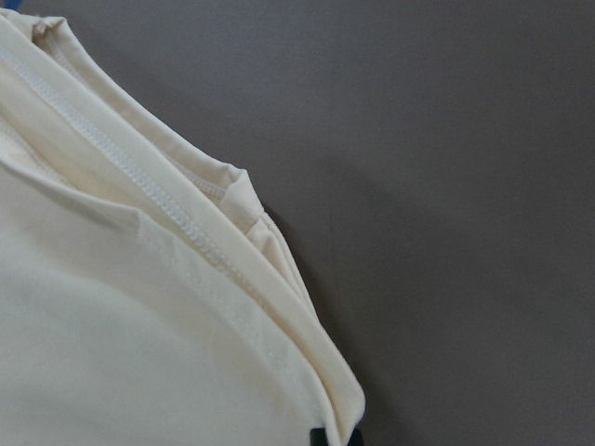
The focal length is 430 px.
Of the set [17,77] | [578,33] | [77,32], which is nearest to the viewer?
[578,33]

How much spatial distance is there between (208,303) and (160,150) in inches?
3.17

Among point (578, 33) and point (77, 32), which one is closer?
point (578, 33)

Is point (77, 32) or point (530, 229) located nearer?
point (530, 229)

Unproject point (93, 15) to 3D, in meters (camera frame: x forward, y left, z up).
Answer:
(0.232, 0.111, 0.112)

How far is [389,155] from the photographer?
20.4 cm

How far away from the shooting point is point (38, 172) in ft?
0.688

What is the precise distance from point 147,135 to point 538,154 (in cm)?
18.4

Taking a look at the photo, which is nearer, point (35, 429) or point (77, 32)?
point (35, 429)

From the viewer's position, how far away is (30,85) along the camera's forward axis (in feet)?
0.687

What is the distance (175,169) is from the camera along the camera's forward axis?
19.4 cm

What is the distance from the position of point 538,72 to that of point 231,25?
14.9cm

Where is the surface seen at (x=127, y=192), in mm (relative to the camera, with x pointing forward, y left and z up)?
(195, 77, 13)

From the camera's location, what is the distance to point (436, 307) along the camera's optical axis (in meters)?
0.198

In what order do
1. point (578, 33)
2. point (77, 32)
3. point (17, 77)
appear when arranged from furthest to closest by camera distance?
point (77, 32) → point (17, 77) → point (578, 33)

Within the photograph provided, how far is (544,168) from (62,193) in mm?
222

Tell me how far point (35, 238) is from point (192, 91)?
106mm

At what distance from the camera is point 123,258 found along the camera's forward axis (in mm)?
196

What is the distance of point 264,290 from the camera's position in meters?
0.178

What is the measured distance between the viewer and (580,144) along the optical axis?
0.621 ft

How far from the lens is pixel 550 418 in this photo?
188 millimetres

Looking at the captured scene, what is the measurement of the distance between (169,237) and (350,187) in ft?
0.284

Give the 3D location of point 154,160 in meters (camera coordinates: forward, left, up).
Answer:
(0.195, 0.065, 0.028)
